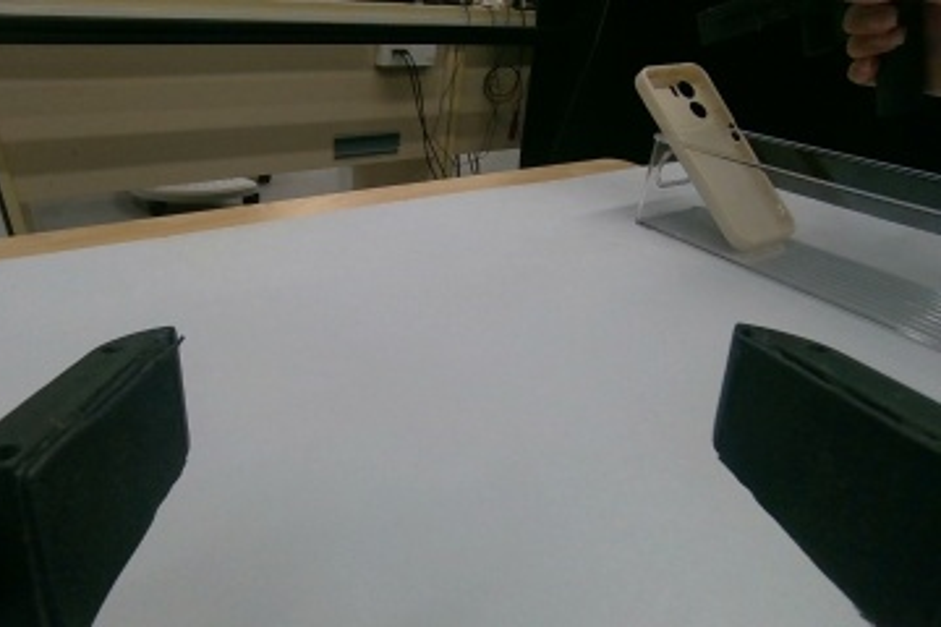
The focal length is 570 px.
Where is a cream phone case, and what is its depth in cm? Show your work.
Position in the image: (751, 220)
Edge pixels: (662, 67), (769, 244)
Apparent size = sqrt((769 - 662)^2 + (244 - 67)^2) = 207 px
Physical size: about 16.9 cm
Distance from the camera = focal length * physical size / apparent size = 570 * 16.9 / 207 = 46.5 cm
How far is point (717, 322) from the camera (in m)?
0.34
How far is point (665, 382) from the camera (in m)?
0.28
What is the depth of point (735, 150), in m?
0.47
